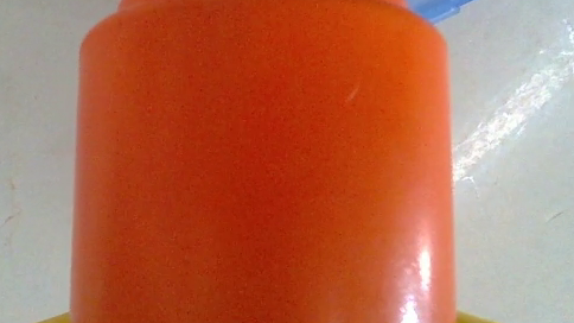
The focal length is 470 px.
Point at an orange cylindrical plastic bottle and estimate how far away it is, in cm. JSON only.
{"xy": [263, 200], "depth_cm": 5.5}
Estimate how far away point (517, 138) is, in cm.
12.6
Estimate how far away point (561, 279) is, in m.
0.143
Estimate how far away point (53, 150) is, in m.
0.147
